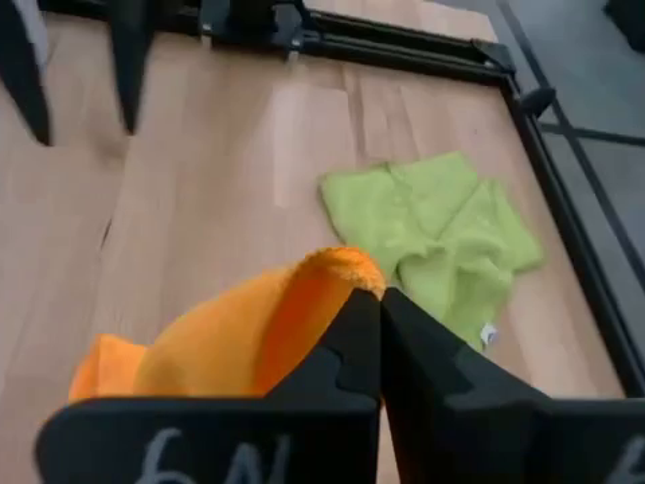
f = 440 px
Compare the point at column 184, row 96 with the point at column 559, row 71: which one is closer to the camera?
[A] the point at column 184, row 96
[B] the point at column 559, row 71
A
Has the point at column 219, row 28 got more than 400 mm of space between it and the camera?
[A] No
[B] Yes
B
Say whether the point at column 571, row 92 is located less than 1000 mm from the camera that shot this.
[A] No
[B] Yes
A
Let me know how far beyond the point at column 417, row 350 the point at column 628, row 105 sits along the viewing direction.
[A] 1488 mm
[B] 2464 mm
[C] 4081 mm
B
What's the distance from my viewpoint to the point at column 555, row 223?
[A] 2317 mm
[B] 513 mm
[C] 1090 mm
B
